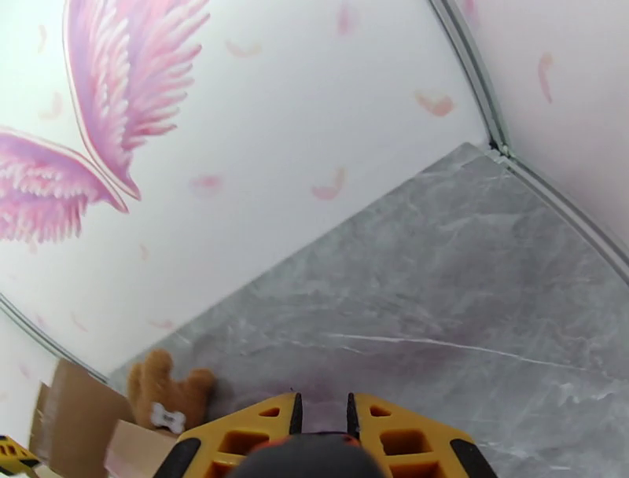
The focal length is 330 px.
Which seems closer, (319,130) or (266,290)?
(319,130)

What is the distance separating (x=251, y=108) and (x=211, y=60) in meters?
0.098

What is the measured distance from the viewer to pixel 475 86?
17.91 inches

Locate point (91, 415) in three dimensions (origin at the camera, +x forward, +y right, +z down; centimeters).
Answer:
(38.1, -38.6, 29.5)

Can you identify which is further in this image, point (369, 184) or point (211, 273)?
point (211, 273)

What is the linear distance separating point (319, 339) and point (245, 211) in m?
0.250

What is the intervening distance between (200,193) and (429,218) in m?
0.366

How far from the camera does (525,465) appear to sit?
0.188 m

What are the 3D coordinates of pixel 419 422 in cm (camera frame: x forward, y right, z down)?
(6.9, 2.4, 4.5)

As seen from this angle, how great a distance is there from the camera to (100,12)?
0.318 metres

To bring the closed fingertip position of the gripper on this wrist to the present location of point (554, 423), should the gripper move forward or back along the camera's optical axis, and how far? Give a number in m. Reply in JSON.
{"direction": "forward", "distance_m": 0.107}

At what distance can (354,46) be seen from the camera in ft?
1.404

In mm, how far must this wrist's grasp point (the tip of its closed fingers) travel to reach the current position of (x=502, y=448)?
244

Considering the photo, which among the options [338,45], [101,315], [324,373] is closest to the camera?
[324,373]

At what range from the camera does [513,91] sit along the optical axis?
0.392 metres

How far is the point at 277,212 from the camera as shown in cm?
56.6

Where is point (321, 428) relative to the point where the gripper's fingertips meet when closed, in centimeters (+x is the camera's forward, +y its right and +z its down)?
(24.8, -0.3, 17.0)

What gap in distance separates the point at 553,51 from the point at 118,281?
0.831 meters

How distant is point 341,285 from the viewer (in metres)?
0.486

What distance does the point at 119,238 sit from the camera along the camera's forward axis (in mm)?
546

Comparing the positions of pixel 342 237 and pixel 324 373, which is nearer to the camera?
pixel 324 373

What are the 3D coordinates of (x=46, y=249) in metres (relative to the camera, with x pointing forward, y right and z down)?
(0.527, -0.606, 0.024)

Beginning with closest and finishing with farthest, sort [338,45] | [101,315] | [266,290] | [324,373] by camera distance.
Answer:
[324,373] → [338,45] → [266,290] → [101,315]

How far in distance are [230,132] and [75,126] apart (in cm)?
29.0

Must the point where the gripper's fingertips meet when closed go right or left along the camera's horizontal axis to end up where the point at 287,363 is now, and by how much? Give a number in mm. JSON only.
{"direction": "left", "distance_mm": 51}

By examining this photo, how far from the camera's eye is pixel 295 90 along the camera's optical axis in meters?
0.456

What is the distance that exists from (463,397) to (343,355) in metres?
0.167
